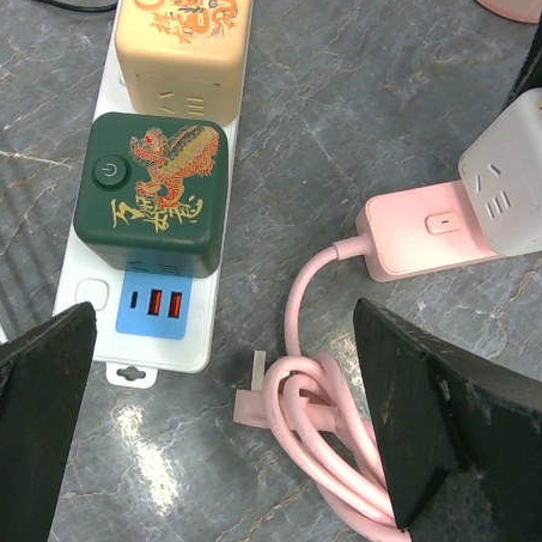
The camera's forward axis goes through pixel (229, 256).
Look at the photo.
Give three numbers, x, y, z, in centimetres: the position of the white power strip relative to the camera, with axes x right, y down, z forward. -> (-6.8, 1.1, 23.2)
